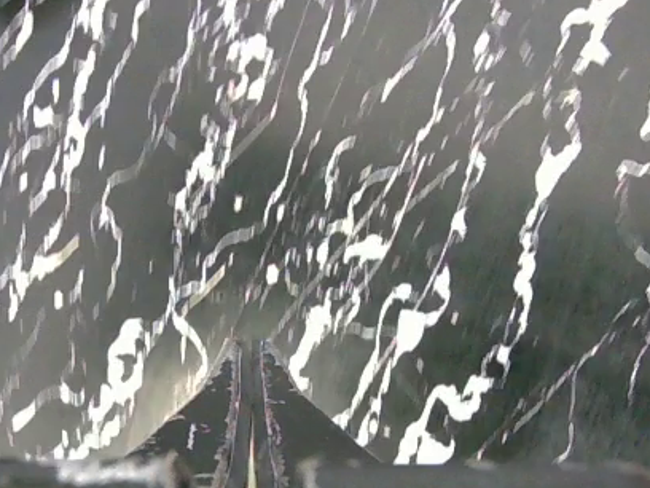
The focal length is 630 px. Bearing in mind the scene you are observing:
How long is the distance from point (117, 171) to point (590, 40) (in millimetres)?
281

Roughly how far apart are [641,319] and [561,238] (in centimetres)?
5.2

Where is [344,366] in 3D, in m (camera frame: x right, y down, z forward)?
(0.010, 0.063, 0.322)

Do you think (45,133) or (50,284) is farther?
(45,133)

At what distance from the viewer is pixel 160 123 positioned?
392 mm

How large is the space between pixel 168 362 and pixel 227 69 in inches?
7.32

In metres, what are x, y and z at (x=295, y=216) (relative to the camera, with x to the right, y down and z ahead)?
(-0.017, -0.015, 0.353)

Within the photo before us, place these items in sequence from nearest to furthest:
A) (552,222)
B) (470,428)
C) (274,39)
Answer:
1. (470,428)
2. (552,222)
3. (274,39)

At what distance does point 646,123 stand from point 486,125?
76mm

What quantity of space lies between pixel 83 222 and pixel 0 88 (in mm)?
136

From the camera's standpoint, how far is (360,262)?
338mm

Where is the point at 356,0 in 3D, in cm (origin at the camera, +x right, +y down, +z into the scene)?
(1.8, -14.8, 39.0)

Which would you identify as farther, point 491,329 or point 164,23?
point 164,23

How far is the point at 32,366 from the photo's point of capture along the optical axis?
1.171 ft

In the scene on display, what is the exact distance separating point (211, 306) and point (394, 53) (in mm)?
181

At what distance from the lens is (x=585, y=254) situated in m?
0.32

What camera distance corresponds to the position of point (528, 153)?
0.34 m

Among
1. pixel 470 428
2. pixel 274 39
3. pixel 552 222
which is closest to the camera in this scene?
pixel 470 428

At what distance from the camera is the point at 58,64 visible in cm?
42.4

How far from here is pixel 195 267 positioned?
0.36 m

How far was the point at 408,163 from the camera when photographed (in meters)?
0.35

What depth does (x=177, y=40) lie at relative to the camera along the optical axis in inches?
16.10

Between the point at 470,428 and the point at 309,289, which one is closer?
the point at 470,428
